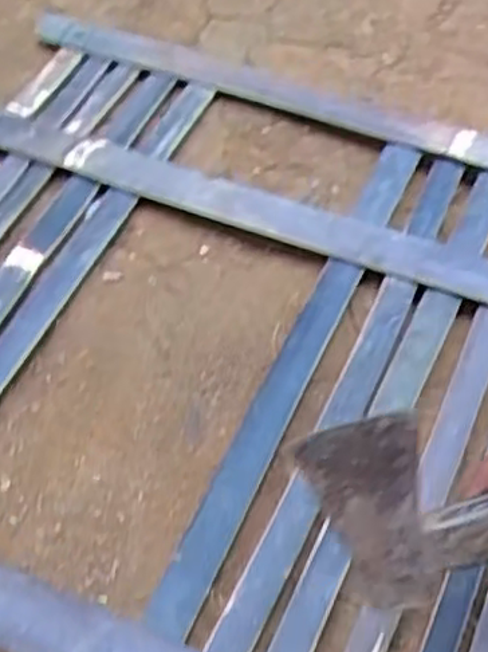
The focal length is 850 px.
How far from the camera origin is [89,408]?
665 mm

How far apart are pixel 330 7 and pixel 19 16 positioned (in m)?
0.34

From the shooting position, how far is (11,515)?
0.61m

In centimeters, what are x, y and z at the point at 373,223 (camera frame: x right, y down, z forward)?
(11.3, -8.8, 75.8)

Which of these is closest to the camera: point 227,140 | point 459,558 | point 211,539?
point 459,558

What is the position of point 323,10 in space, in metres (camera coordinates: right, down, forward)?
(0.086, -0.341, 0.970)

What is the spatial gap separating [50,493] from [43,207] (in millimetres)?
293

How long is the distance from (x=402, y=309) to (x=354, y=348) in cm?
5.7

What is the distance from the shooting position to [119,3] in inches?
38.70

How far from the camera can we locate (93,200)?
79.0 cm

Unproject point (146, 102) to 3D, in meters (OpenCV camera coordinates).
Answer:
(-0.098, -0.221, 0.875)

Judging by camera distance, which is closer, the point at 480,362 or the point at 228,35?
the point at 480,362

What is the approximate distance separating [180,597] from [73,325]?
26.4 centimetres

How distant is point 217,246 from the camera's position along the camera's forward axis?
0.77m

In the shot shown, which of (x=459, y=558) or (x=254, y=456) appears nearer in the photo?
(x=459, y=558)

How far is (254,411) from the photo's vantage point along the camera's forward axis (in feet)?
2.13

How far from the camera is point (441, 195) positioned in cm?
80.5

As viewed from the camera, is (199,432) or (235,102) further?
(235,102)

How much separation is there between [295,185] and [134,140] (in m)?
0.16

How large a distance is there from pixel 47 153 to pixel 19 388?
246 millimetres

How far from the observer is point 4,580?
54.6 centimetres

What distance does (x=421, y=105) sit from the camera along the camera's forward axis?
89.0 cm

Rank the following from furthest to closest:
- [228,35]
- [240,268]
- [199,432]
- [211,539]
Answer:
[228,35]
[240,268]
[199,432]
[211,539]
